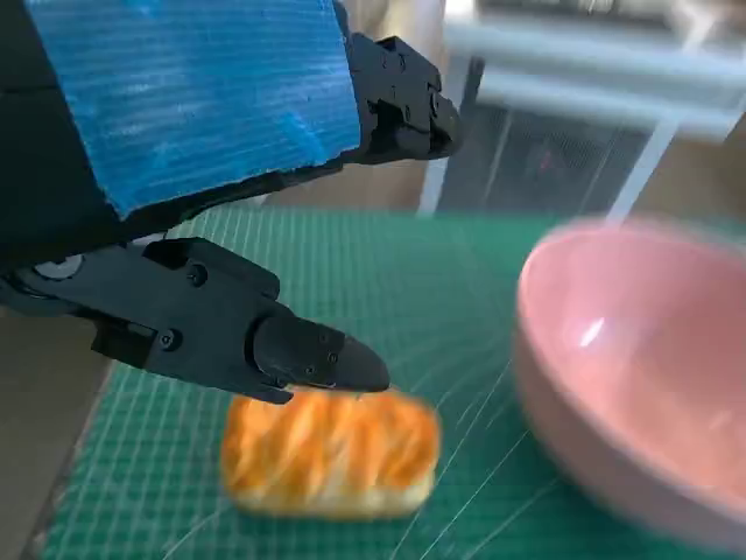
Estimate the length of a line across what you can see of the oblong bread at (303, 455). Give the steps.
Real size ≈ 10.6 cm
Endpoints: (220, 454), (438, 457)
Size in the image = √((438 − 220)² + (457 − 454)²) = 218 px
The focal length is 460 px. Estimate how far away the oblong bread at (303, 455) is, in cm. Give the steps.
Distance = focal length × real size / size in the image = 460 × 10.6 / 218 = 22.4 cm
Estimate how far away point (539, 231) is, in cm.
44.0
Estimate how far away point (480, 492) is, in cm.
25.1
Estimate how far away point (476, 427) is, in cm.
28.0
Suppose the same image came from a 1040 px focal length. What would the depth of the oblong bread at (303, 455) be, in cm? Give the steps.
Distance = focal length × real size / size in the image = 1040 × 10.6 / 218 = 50.6 cm
